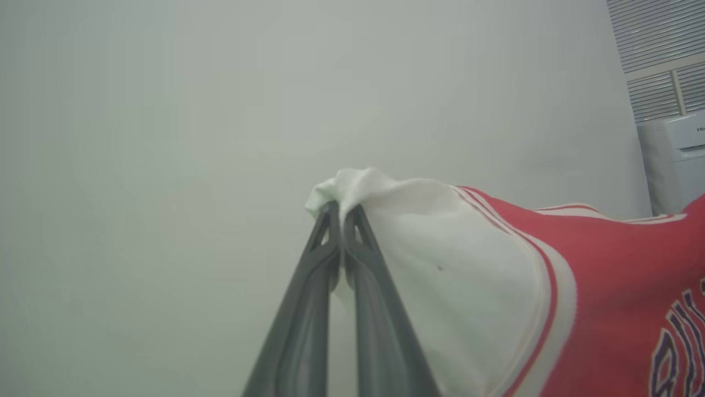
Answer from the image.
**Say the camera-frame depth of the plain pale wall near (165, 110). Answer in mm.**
approx. 575 mm

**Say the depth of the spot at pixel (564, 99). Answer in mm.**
approx. 727 mm

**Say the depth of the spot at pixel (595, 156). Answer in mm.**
approx. 800 mm

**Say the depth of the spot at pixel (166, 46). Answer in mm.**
approx. 553 mm

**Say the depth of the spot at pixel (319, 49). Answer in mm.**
approx. 650 mm

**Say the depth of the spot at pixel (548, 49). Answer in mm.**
approx. 708 mm

